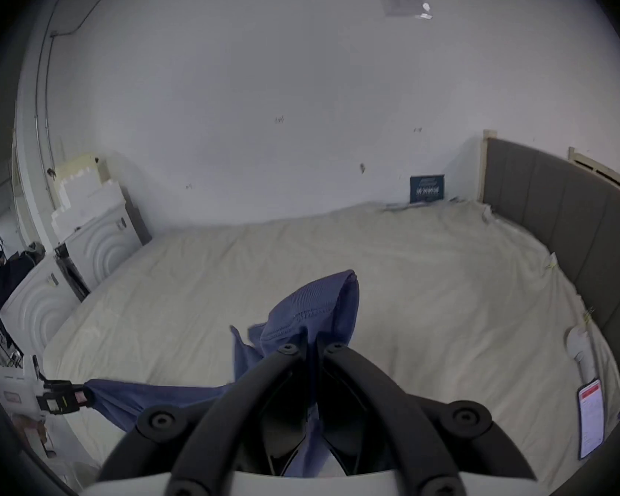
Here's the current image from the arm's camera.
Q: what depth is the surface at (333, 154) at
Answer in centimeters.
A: 89.4cm
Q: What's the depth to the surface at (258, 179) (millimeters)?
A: 1018mm
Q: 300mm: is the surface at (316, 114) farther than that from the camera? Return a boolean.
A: true
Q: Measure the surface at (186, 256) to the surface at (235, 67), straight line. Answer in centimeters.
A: 93.3cm
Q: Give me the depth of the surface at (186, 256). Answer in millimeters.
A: 873mm
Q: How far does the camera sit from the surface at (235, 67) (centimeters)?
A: 71.4cm
